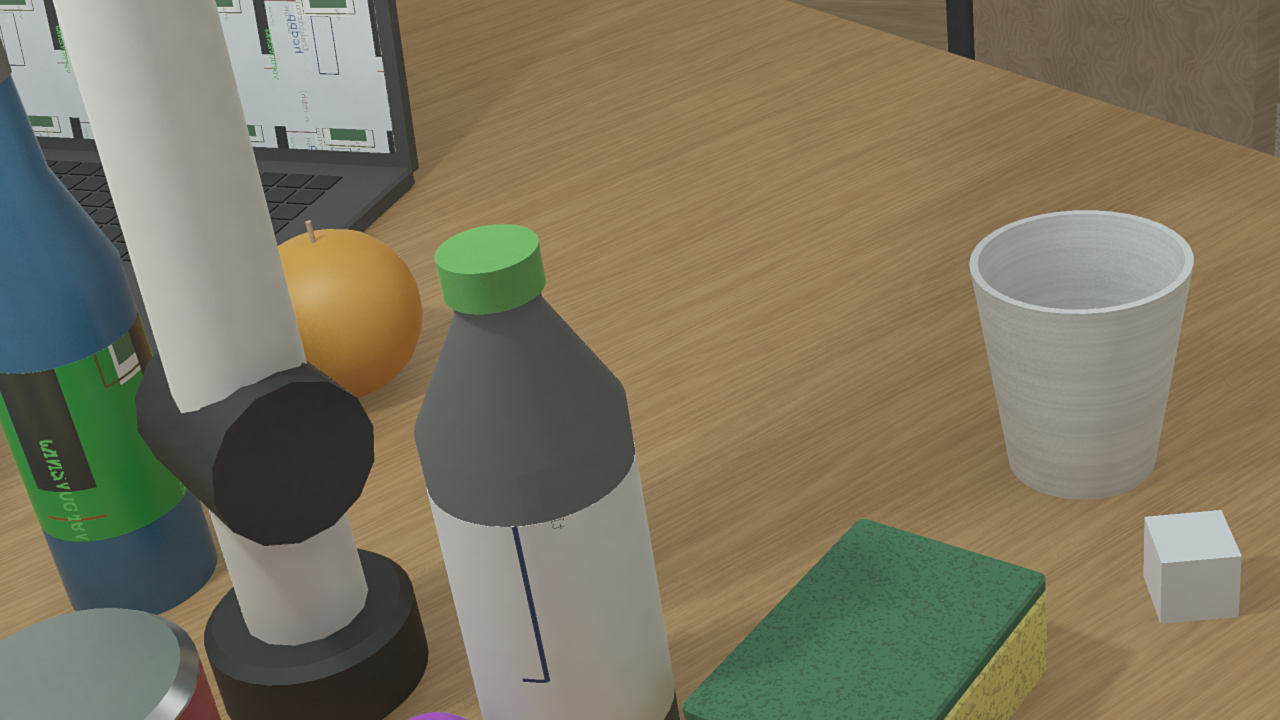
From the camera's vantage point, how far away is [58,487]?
63.8cm

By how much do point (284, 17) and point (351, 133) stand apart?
0.07 m

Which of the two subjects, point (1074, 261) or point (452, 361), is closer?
point (452, 361)

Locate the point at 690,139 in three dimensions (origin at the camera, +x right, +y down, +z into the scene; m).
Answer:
(0.029, -0.128, 0.996)

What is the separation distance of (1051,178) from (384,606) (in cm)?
45.6

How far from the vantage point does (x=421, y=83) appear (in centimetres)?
113.5

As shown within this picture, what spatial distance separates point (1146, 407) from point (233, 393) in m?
0.33

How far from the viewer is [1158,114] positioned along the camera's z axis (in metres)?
2.33

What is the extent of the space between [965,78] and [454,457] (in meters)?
0.61

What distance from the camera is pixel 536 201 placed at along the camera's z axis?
95.2 cm

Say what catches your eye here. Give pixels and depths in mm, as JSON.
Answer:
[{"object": "block", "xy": [1192, 566], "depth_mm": 576}, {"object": "cup", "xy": [1081, 361], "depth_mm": 613}]

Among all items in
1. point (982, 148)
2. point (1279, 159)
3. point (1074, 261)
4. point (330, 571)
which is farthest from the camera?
point (982, 148)

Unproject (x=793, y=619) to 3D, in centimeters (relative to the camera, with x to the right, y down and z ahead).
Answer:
(4.9, 8.4, 55.4)

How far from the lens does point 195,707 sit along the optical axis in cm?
46.3

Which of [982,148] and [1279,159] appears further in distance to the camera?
[982,148]

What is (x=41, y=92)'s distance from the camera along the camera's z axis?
107.4cm

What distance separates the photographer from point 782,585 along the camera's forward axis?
0.64m

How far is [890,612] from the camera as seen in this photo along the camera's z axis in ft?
1.81
